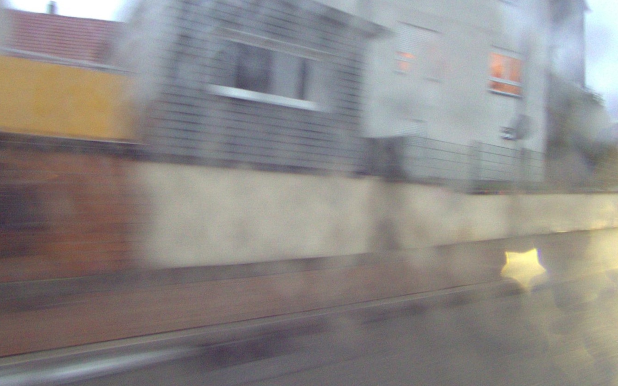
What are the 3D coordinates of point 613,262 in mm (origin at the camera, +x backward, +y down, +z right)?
(-9229, 1255, 5756)

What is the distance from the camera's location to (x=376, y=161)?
412 inches

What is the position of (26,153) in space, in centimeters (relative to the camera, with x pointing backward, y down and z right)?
(-429, -37, -279)

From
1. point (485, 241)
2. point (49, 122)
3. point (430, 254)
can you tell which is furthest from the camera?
point (485, 241)

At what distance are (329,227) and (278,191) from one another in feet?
3.93

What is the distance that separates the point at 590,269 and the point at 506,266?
1.95 m

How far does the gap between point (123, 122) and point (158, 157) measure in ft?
2.18

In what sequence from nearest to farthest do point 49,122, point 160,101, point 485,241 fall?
point 49,122
point 160,101
point 485,241

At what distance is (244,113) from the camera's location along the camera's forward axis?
710 cm

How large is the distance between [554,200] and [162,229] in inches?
447

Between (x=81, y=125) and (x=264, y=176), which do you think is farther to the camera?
(x=264, y=176)

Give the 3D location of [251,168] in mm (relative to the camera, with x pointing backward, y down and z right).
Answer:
(-7166, -376, -915)

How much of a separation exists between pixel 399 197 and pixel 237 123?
3.94 metres

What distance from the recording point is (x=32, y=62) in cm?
551

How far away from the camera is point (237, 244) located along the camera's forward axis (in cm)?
706

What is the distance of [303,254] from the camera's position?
25.3 ft

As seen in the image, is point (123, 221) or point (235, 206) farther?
point (235, 206)

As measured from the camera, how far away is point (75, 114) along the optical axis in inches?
229

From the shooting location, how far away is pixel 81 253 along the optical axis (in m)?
5.75

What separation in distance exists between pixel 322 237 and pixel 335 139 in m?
1.68

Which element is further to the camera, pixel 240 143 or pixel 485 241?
pixel 485 241

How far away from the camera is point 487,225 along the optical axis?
11.2 meters

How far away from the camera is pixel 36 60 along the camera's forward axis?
18.2 ft
